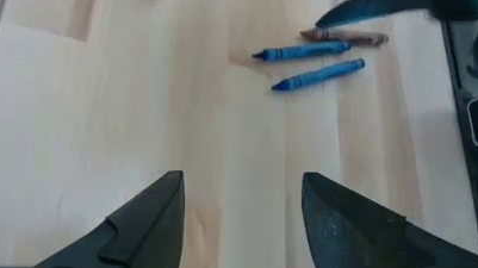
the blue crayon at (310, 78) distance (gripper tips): 18 centimeters.
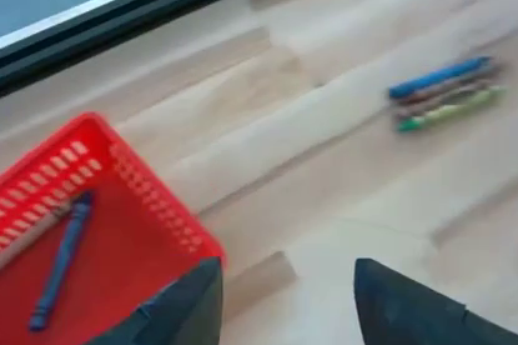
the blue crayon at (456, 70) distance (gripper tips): 28 centimeters.
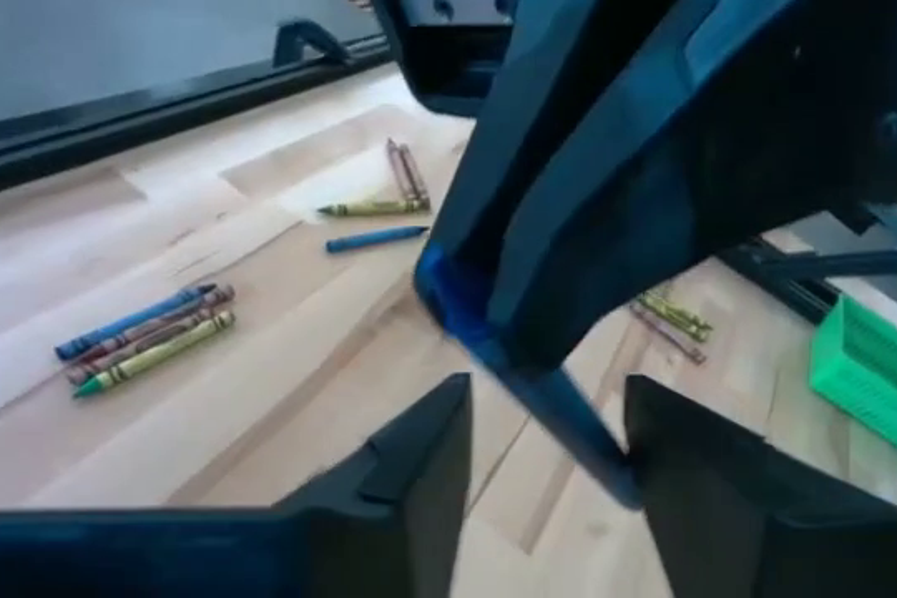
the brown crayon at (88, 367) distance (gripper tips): 29 centimeters.
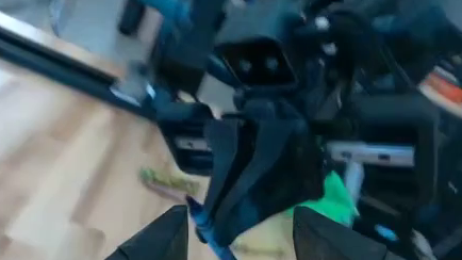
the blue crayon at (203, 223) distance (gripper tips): 7 centimeters.
